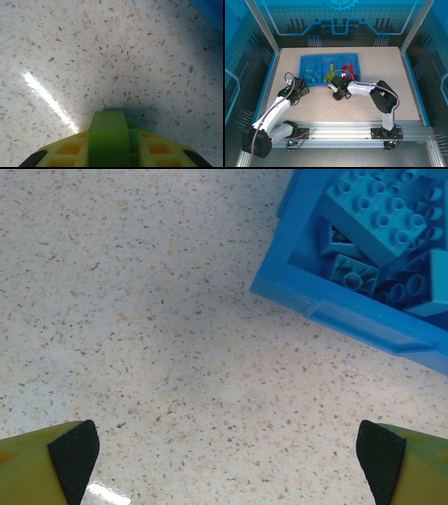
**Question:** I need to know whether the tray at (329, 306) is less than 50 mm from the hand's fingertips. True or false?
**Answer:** False

